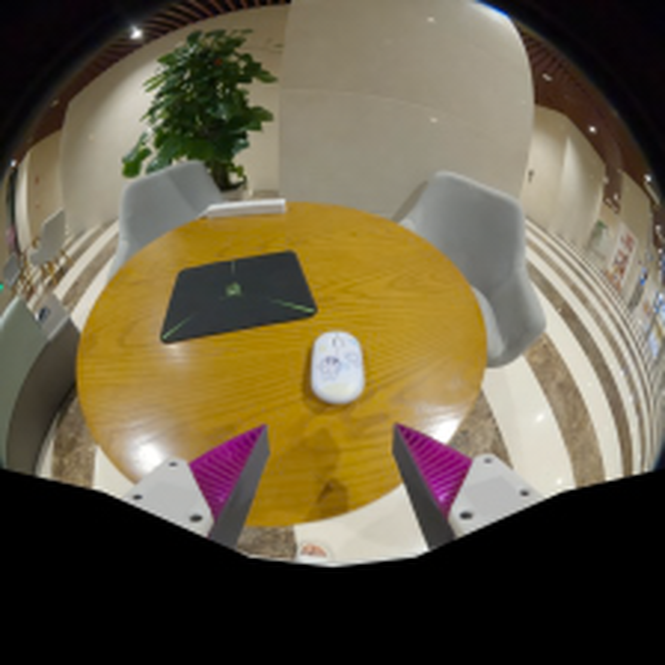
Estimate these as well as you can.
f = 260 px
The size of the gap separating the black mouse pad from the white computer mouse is 6.5 cm.
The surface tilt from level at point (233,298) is 2 deg.
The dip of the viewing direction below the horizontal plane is 46 deg.
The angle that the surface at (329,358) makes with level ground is 7 deg.
